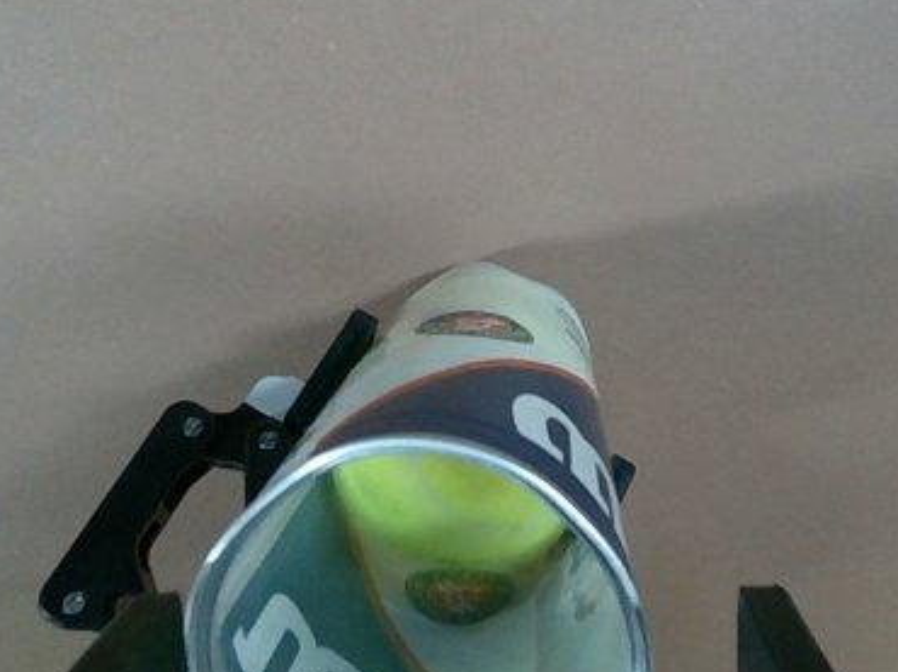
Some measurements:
1. lateral/vertical alignment correction for the can at (474, 403)
Round it. Spell it out.
Zero centimetres to the right / three centimetres up.
2. What is the remaining forward travel for the fingers to reach the ball at (450, 503)? Round it. Spell it out.
Six centimetres.
